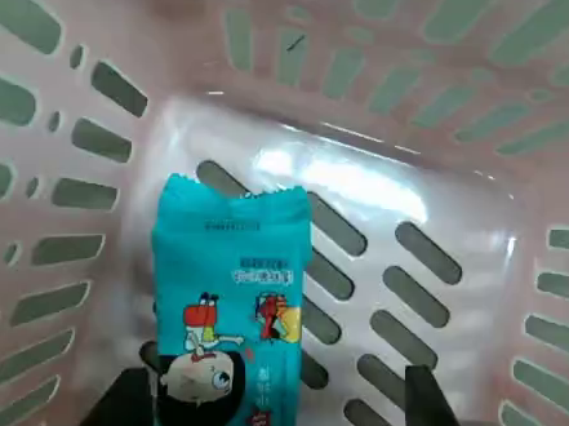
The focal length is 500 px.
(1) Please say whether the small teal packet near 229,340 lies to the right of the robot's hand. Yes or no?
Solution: No.
